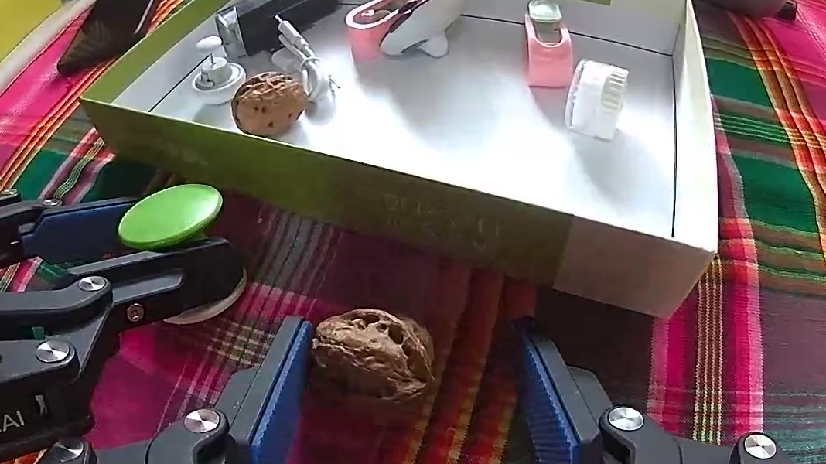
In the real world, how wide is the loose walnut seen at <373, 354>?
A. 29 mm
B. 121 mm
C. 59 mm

A. 29 mm

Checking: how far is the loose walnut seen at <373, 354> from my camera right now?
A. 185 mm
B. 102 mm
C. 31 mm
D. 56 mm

B. 102 mm

